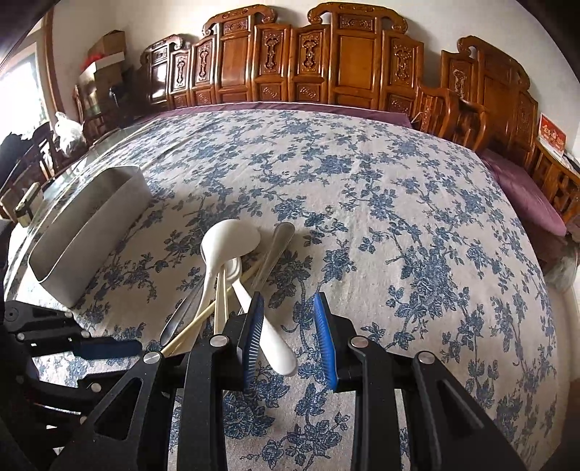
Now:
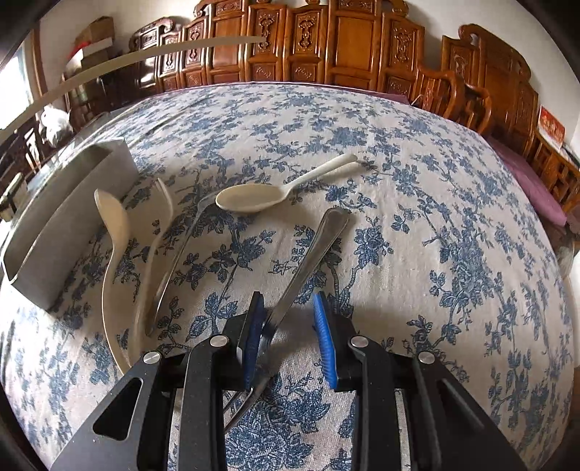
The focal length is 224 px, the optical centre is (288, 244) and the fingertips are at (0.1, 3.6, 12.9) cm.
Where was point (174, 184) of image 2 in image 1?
[182, 209]
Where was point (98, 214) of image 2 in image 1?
[117, 231]
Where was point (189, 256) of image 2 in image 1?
[192, 269]
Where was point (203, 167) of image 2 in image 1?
[207, 194]
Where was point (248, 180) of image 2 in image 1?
[243, 207]
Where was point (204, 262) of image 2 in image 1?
[204, 274]
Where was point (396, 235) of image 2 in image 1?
[362, 255]
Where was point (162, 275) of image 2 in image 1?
[171, 283]
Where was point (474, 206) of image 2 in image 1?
[449, 225]
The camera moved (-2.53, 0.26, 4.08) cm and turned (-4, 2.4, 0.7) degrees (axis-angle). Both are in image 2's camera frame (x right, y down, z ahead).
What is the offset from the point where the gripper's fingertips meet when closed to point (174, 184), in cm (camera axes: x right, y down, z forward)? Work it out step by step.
In image 1: (182, 209)
Lens distortion: too large to triangulate
Depth by eye ≈ 20.5 cm
Right of the camera ≈ -11.8 cm
Down from the camera ≈ -6.2 cm
From the fingertips = (right, down, depth) - fingertips = (-11.8, -6.2, 20.5) - (0.1, 3.6, 12.9) = (-11.9, -9.8, 7.6) cm
Between the fingers? no
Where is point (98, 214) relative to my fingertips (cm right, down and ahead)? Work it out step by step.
In image 1: (117, 231)
Lens distortion: too large to triangulate
Depth by eye ≈ 16.6 cm
Right of the camera ≈ -19.7 cm
Down from the camera ≈ -3.1 cm
From the fingertips = (right, down, depth) - fingertips = (-19.7, -3.1, 16.6) - (0.1, 3.6, 12.9) = (-19.8, -6.7, 3.7) cm
Between the fingers? no
